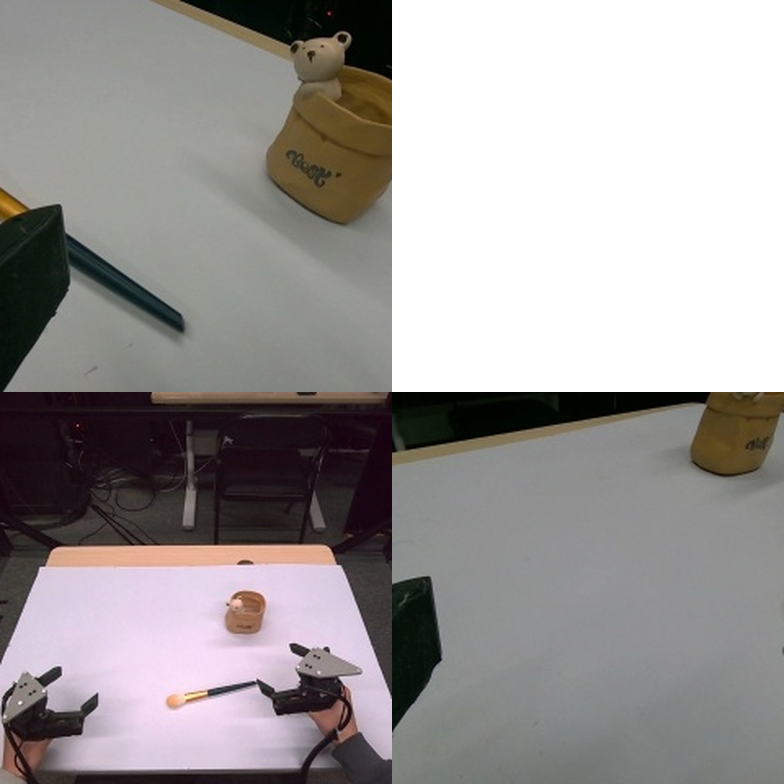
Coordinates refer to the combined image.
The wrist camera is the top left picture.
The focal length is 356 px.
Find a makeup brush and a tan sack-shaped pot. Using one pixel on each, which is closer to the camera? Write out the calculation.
Makeup brush: pixel (111, 275), depth ≈ 17.8 cm
Tan sack-shaped pot: pixel (343, 147), depth ≈ 20.1 cm
Compare the depths: 17.8 < 20.1
Closer: makeup brush
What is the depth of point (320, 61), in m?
0.193
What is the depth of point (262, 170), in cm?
27.1
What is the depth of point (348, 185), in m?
0.213
